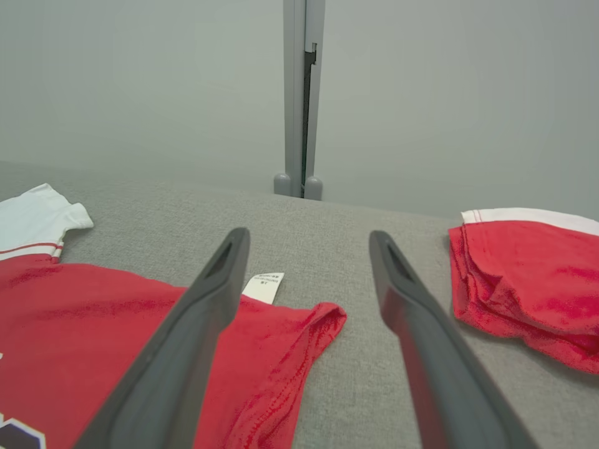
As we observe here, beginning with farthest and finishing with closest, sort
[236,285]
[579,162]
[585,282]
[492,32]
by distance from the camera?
[579,162] → [492,32] → [585,282] → [236,285]

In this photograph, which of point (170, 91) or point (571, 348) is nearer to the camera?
point (571, 348)

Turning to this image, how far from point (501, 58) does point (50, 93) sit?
93.2 centimetres

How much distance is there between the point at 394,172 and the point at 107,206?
0.507 m

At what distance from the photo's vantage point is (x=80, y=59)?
635mm

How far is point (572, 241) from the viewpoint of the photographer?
0.265 meters

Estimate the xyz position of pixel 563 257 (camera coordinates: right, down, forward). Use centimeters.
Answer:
(22.4, 2.8, 24.5)

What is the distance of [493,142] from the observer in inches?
21.51

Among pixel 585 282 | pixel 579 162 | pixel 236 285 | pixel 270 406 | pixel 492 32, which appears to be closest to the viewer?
pixel 236 285

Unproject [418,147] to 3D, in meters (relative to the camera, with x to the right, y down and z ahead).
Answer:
(0.232, -0.152, 0.586)

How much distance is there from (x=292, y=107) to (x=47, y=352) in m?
0.528

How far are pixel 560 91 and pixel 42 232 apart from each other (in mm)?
735

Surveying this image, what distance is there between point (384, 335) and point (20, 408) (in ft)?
0.757

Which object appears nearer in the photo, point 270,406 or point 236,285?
point 236,285

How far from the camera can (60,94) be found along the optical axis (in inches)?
27.44

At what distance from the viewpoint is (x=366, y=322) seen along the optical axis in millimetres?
234

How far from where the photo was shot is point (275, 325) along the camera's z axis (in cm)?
22.0

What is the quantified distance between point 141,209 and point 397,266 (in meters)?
0.339

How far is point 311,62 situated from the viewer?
54.7cm

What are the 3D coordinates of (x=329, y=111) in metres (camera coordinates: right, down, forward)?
(0.058, -0.220, 0.586)

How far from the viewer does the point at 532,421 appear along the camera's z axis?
0.180 meters

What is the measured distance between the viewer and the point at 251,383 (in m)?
0.189
